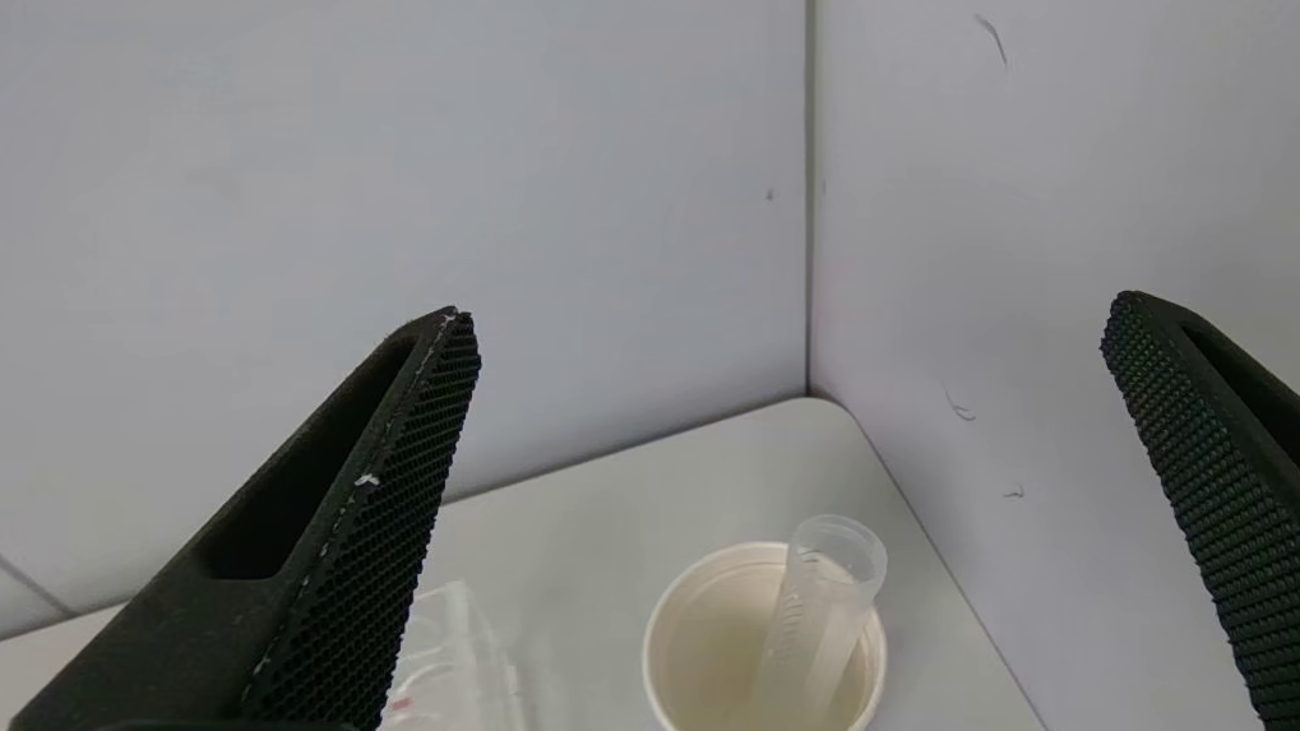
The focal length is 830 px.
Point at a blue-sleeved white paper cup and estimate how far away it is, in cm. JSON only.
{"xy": [712, 615], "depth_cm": 28.1}
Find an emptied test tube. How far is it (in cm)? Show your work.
Pixel: (831, 574)
Opposite edges: (768, 628), (852, 651)
Size in the image = sqrt((852 - 768)^2 + (651 - 628)^2) = 87 px
True size ≈ 2.9 cm
Depth = focal length * true size / size in the image = 830 * 2.9 / 87 = 27.7 cm
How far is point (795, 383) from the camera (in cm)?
47.7
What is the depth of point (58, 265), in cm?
29.6
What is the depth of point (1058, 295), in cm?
23.1
